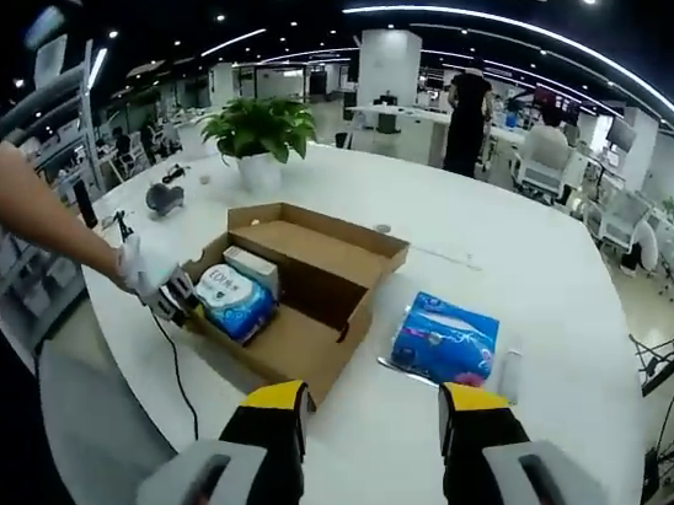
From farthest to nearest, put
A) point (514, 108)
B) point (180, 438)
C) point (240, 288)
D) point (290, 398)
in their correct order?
1. point (514, 108)
2. point (240, 288)
3. point (180, 438)
4. point (290, 398)

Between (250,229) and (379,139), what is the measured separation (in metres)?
4.08

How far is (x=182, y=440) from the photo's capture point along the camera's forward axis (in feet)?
0.74

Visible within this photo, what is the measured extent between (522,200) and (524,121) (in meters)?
4.87

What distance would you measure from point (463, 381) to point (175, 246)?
672 millimetres

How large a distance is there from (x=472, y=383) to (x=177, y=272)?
43.5 cm

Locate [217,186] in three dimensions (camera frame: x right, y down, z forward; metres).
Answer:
(-0.448, -0.249, 0.870)

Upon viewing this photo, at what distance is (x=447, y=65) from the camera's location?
4407mm

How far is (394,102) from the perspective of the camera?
15.249ft

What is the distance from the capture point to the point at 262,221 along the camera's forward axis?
516mm

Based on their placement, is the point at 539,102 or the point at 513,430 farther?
the point at 539,102

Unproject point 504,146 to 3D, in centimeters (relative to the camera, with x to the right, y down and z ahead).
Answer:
(184.0, -124.2, 230.4)

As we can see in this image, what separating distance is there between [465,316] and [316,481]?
0.934ft

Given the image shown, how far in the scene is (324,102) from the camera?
5.20 m

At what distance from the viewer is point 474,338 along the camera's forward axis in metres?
0.28

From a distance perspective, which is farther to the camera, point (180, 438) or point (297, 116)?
point (297, 116)

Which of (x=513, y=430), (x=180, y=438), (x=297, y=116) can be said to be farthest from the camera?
(x=297, y=116)

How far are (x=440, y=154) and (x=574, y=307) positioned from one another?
305.6 cm

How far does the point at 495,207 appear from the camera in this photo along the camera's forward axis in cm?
73.1

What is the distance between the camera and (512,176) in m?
2.05

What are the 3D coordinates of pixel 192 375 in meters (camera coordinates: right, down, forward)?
(-0.218, 0.174, 0.308)

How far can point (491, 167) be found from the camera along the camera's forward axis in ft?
8.15

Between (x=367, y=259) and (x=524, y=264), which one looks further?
(x=524, y=264)
